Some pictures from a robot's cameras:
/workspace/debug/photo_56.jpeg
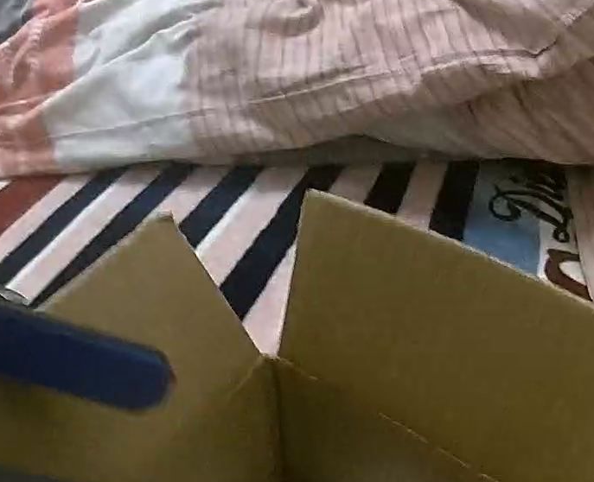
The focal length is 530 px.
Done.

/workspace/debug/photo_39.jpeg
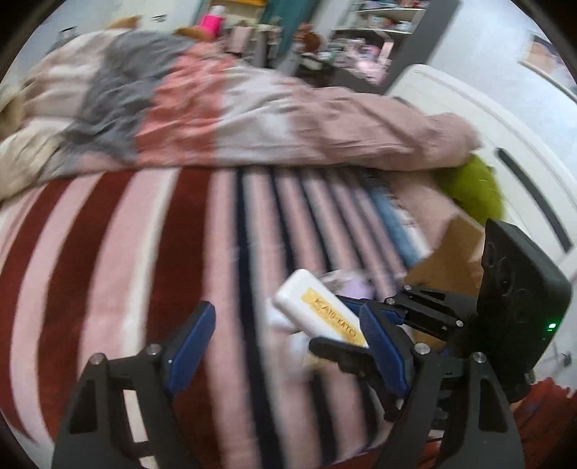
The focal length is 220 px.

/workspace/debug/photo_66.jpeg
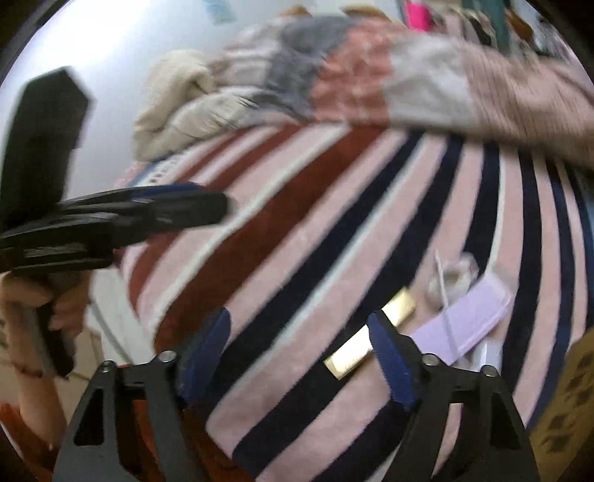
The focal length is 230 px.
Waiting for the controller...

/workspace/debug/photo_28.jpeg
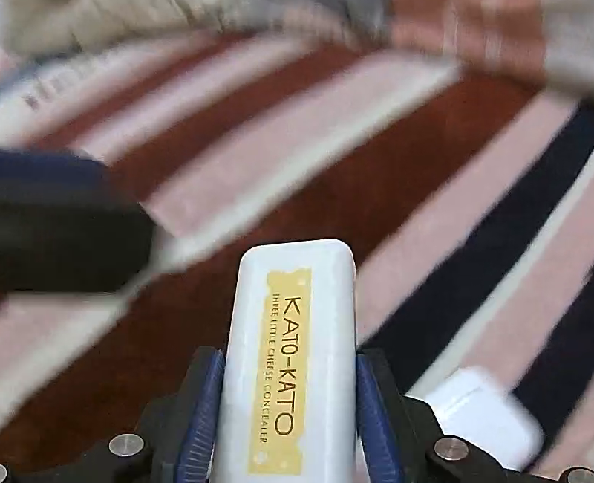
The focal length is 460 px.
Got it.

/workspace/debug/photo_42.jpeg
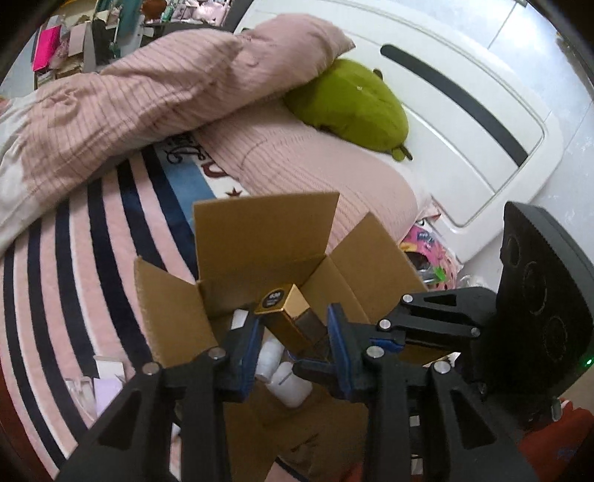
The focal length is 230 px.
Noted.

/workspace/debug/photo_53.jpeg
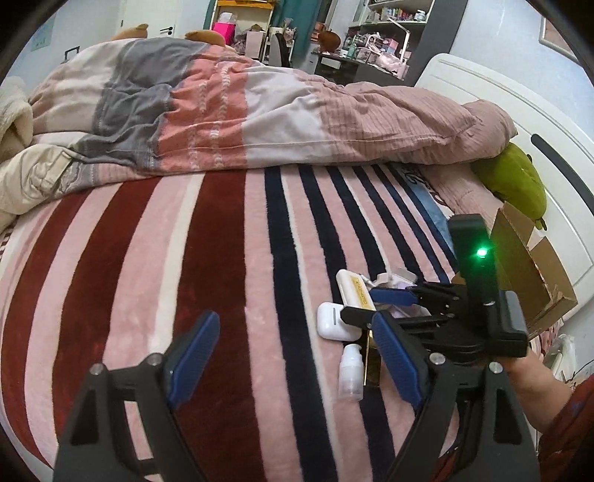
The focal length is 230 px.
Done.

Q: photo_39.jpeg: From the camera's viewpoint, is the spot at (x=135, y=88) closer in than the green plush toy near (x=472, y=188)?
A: yes
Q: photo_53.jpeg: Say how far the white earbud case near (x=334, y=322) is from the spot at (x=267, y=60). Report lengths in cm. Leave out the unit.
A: 249.1
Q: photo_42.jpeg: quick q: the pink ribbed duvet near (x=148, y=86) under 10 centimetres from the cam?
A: no
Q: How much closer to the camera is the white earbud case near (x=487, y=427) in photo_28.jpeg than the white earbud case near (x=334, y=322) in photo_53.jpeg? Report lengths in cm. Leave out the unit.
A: 6.5
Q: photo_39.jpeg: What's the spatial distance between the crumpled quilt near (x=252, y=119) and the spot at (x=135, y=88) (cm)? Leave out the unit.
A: 26.3
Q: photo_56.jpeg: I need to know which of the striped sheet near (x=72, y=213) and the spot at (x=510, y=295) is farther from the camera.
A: striped sheet near (x=72, y=213)
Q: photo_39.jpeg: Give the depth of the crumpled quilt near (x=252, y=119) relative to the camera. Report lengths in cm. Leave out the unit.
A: 37.8
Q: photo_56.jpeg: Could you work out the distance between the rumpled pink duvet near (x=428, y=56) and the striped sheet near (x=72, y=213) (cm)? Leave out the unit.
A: 35.0
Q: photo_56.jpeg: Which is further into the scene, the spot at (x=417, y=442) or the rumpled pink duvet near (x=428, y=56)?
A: rumpled pink duvet near (x=428, y=56)
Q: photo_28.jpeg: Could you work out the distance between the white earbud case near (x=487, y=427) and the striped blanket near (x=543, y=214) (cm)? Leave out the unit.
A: 13.9
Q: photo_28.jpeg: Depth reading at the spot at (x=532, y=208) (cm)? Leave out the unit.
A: 24.8
